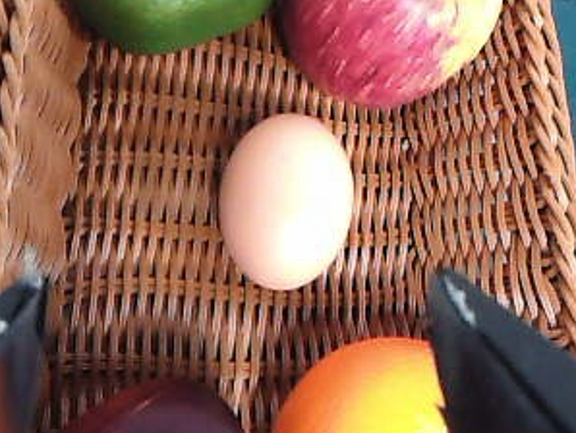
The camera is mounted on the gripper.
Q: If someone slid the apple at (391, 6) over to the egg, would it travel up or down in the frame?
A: Down.
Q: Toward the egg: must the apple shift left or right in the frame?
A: Left.
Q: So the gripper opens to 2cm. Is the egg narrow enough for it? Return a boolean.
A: False
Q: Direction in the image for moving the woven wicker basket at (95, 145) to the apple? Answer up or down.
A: Up.
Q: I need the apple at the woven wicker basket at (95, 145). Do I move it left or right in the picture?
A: Left.
